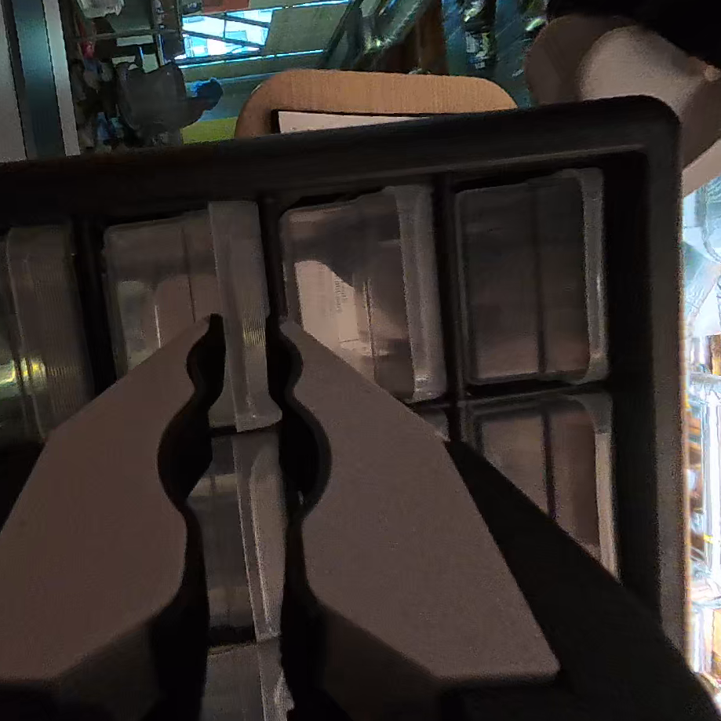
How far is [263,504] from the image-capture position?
0.170 m

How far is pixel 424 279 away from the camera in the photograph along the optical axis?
0.173 metres

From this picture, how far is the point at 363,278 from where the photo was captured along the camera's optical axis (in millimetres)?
169

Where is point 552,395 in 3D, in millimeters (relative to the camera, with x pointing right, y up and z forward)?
(49, -10, 184)

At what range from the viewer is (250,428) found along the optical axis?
165mm

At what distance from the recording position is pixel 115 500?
80 millimetres

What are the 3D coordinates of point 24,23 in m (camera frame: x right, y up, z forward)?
(-0.209, 0.207, 0.364)

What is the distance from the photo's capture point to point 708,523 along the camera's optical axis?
3.045 metres

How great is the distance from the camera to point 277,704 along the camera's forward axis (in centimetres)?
17.6

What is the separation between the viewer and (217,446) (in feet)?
0.539

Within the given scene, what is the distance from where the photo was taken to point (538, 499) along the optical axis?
18.7cm
